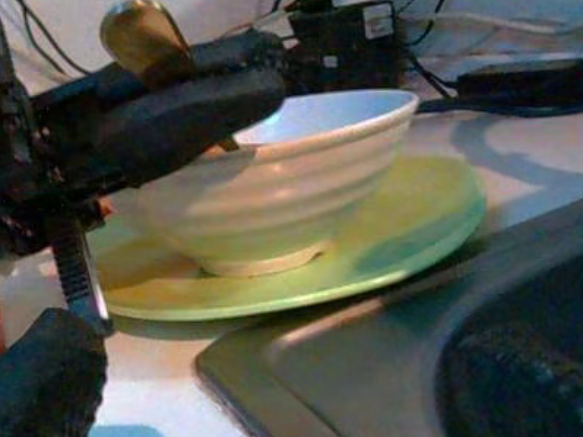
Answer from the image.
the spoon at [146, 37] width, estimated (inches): 0.8
